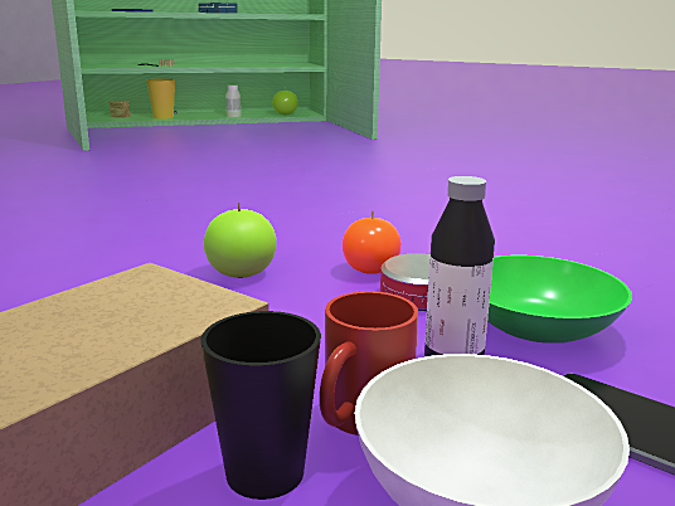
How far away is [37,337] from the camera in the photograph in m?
0.442

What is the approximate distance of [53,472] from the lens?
1.239ft

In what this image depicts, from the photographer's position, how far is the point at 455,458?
43.7 centimetres

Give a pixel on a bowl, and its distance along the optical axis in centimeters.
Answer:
(553, 297), 67.5 centimeters

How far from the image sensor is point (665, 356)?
583 mm

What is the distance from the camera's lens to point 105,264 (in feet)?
2.564

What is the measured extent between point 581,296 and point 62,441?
1.631ft

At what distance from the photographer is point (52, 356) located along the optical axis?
1.370 ft

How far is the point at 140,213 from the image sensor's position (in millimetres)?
989

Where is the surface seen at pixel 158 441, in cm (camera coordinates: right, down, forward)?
(-11.9, 12.5, 43.9)

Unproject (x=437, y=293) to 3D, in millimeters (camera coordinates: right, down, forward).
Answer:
(82, 34, 539)

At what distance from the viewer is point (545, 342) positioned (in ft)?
1.961

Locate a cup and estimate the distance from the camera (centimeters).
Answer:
[262,398], 37.1 centimeters

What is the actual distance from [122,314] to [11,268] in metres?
0.365
